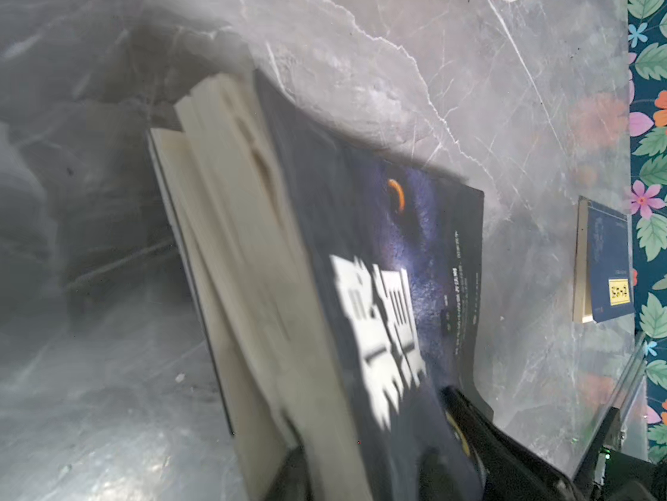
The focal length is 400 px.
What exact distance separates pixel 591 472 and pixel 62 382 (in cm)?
55.4

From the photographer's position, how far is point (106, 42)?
0.133 m

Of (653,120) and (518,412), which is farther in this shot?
(653,120)

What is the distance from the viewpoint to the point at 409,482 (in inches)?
3.48

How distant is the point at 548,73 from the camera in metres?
0.361

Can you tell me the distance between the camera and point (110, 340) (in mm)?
138

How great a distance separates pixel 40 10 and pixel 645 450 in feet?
3.192

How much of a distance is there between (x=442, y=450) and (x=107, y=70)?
17.3cm

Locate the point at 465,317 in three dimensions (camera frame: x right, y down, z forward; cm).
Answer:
(8.9, 4.2, 26.2)

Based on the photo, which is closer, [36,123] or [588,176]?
[36,123]

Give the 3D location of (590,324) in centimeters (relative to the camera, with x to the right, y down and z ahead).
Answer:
(32.3, 8.7, 47.4)

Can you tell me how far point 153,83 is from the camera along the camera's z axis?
0.467 feet

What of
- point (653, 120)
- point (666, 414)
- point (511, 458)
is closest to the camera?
point (511, 458)

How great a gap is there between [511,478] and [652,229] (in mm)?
667

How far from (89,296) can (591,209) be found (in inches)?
19.07

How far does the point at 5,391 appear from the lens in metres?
0.122

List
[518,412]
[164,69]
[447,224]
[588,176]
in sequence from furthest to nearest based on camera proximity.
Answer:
1. [588,176]
2. [518,412]
3. [447,224]
4. [164,69]

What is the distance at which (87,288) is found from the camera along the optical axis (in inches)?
5.25

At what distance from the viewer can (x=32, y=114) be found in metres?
0.123

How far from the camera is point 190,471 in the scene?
0.516 ft

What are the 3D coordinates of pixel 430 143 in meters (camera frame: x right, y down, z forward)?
(0.061, -0.063, 0.245)

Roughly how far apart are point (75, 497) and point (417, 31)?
0.254 meters
